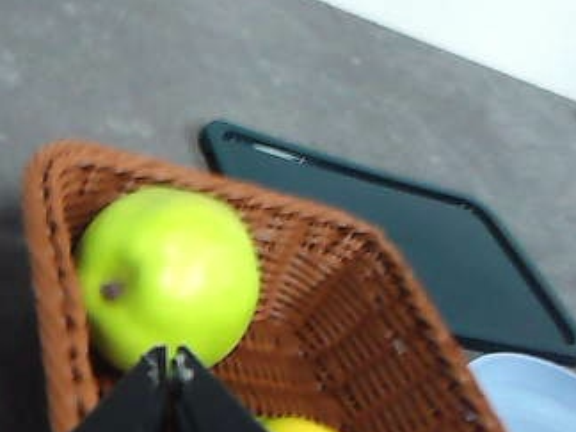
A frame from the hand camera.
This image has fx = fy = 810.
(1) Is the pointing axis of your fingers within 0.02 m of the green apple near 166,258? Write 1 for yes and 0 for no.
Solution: 0
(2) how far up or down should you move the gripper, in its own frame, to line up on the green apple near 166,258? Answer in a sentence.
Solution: The TCP, moving up or down in the gripper's frame to center on the green apple near 166,258, needs to go 0.04 m down.
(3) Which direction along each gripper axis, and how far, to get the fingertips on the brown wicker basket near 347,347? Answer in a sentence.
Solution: Shift 0.08 m right, 0.12 m down and 0.22 m forward.
